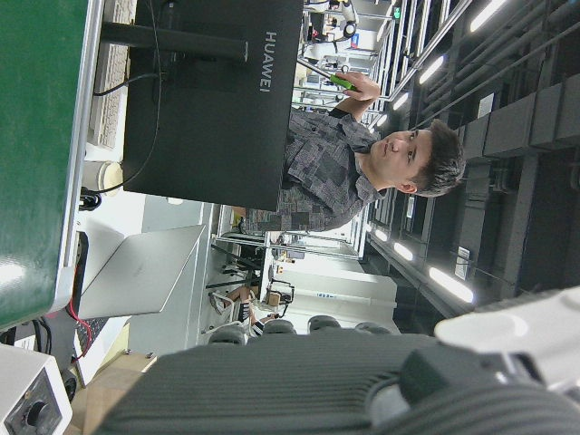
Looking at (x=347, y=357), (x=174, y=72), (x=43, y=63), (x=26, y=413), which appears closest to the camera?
(x=347, y=357)

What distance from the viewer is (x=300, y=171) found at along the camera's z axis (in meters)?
1.187

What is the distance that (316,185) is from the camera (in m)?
1.190

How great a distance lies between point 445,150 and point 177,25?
25.61 inches

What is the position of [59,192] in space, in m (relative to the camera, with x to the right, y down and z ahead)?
(-0.186, -0.023, 0.337)

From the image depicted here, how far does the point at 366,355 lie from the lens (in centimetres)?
8.9

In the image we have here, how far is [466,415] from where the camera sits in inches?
2.49

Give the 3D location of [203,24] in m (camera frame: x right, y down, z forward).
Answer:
(-0.160, -0.357, 0.766)

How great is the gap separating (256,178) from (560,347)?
711mm

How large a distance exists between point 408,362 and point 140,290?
2.735 feet

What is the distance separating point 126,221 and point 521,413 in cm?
98.6

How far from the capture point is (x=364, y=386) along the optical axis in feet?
0.257

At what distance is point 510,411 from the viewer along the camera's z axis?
0.063 m

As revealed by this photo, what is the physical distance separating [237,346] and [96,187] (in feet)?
2.455

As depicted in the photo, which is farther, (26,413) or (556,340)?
(26,413)

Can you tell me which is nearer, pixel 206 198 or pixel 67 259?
pixel 67 259

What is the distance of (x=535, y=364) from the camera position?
7.7 cm

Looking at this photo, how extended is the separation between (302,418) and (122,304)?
83.4 cm

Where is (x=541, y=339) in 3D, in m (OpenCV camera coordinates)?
(0.049, 0.023, 0.081)

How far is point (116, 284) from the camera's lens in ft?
2.844

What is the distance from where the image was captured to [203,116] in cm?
77.5

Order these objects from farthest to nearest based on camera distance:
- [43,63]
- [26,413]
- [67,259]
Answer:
[26,413], [67,259], [43,63]

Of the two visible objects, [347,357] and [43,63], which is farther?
[43,63]
